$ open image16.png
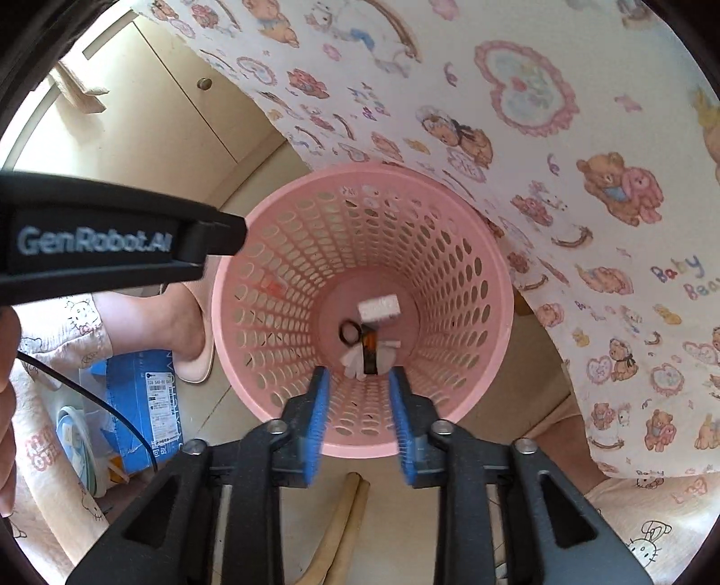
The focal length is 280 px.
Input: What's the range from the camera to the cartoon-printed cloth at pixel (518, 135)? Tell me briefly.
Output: I'd estimate 7.2 cm.
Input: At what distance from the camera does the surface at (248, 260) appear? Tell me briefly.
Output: The camera is 23.7 cm from the surface at (248, 260).
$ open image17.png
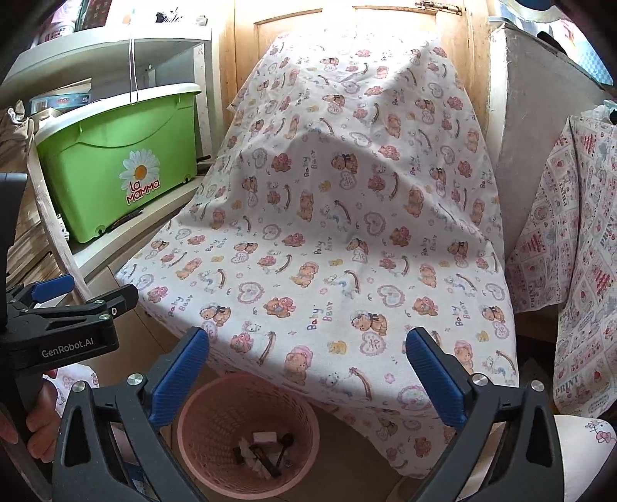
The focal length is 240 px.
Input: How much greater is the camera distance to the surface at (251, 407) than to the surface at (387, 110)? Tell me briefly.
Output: 14.3 cm farther.
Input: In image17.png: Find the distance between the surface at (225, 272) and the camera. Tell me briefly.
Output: Maybe 30.0 cm.
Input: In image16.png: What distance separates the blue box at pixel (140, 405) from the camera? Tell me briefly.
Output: 31.3 cm, roughly.
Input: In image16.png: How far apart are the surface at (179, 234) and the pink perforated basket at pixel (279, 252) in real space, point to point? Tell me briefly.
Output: 23.2 cm or so.
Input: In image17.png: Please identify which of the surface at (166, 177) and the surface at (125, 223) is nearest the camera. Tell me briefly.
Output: The surface at (125, 223), by the look of it.
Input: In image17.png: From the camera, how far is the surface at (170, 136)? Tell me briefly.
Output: 44.5 cm or so.
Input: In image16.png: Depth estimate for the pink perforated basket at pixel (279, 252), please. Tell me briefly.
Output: About 27.3 cm from the camera.
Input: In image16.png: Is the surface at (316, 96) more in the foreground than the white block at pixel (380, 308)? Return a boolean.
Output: true
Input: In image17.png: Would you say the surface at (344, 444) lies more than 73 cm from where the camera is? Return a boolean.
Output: false
